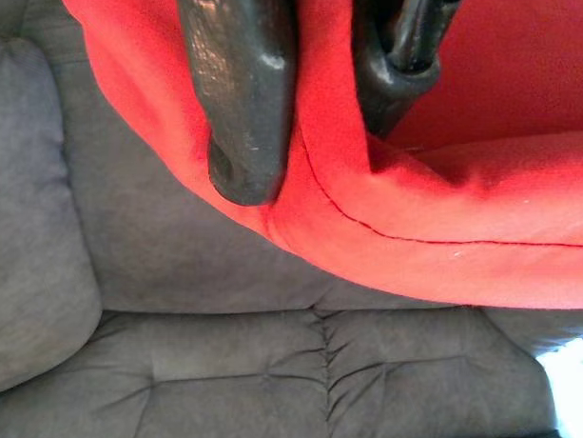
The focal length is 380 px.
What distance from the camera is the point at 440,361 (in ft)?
3.060

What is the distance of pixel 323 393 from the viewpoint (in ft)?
2.777

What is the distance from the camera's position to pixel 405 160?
0.061 m

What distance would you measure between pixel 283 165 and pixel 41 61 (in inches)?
15.47

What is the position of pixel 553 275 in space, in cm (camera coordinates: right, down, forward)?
(5.2, 1.1, 7.4)

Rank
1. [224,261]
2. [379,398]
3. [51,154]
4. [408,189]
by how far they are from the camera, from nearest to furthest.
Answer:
1. [408,189]
2. [51,154]
3. [224,261]
4. [379,398]

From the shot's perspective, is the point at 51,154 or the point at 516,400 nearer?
the point at 51,154

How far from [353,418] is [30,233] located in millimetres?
747

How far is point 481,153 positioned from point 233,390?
2.599ft

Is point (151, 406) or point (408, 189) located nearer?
point (408, 189)

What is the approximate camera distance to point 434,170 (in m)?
0.068

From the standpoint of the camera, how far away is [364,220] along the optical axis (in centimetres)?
6.6

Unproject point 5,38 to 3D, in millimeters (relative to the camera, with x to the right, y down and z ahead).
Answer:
(-255, -160, 330)

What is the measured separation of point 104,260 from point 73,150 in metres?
0.211

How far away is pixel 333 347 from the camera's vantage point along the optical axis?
892mm

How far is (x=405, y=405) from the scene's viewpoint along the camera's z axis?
2.878ft

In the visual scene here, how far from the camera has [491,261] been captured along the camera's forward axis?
2.81 inches

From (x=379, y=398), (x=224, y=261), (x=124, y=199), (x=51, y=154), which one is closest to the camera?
(x=51, y=154)

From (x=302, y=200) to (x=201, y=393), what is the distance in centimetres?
76.8

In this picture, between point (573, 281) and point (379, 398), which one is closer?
point (573, 281)

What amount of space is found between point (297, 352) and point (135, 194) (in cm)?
53.9

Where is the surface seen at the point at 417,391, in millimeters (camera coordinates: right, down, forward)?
(299, 411, 892)

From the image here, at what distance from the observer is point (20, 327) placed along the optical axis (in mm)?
515
